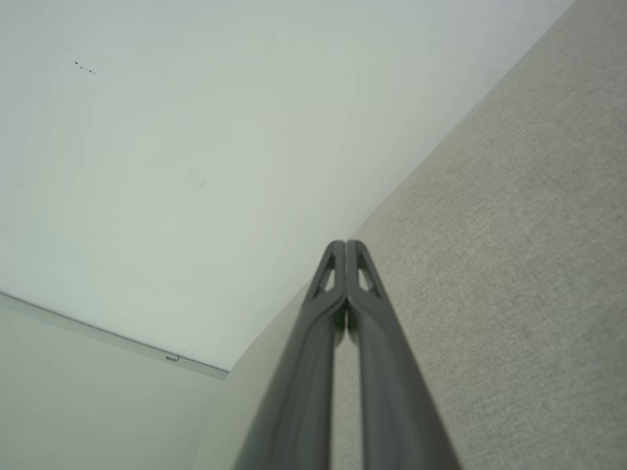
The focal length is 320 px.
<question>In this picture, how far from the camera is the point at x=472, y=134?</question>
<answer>About 33.4 centimeters</answer>
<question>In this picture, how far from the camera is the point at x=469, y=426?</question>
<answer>About 17.8 centimeters</answer>
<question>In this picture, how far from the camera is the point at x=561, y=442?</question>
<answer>About 13.7 centimeters</answer>
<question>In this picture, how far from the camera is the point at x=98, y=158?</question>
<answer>About 67.4 centimeters</answer>
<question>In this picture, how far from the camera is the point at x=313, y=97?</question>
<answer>About 55.1 centimeters</answer>
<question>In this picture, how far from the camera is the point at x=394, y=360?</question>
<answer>About 6.1 centimeters</answer>
